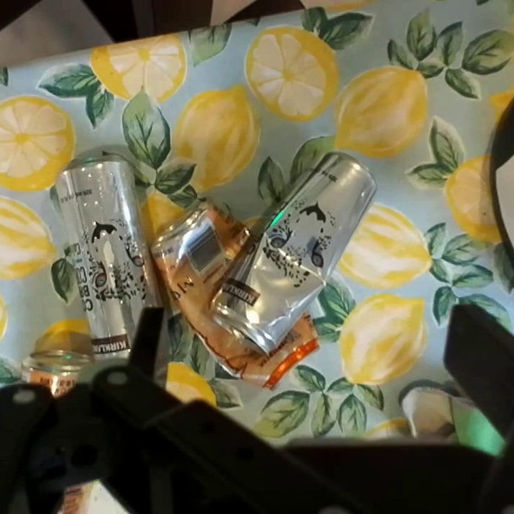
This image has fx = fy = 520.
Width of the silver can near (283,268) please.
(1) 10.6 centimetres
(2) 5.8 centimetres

2

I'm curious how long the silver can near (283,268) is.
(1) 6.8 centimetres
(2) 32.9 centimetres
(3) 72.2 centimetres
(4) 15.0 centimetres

4

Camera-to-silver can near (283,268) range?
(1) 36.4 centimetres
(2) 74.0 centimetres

1

